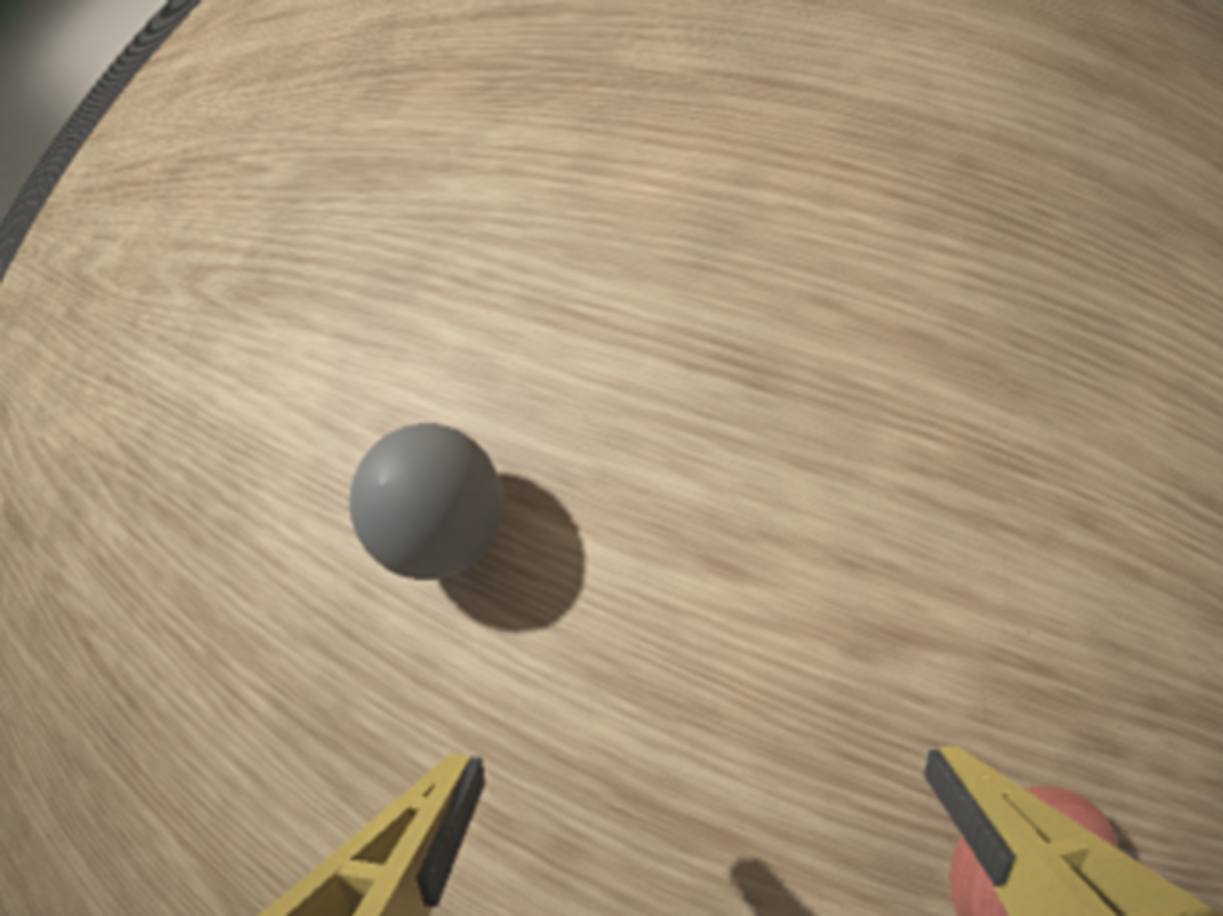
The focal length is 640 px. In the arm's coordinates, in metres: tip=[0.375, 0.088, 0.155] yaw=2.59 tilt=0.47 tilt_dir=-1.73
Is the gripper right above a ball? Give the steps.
Ball: pixel (427, 503)
Spot straight below the gripper: (733, 739)
Gap right in the image ≈ -0.069 m
Gap up in the image ≈ 0.056 m
Image right, in the arm's axes = (cos(yaw), sin(yaw)) = (cos(2.59), sin(2.59)) = (-0.852, 0.524)
Image up, in the arm's axes = (-sin(yaw), cos(yaw)) = (-0.524, -0.852)
Move = gap right × image right + gap up × image up = -0.069 × (-0.852, 0.524) + 0.056 × (-0.524, -0.852) = (0.029, -0.084) m
New position = tip + move = (0.375, 0.088) + (0.029, -0.084) = (0.404, 0.004) m
Distance to move = √(0.029² + (-0.084)²) = 0.089 m
Lined up (within 0.02 m)? 0.089 ≥ 0.02, so no
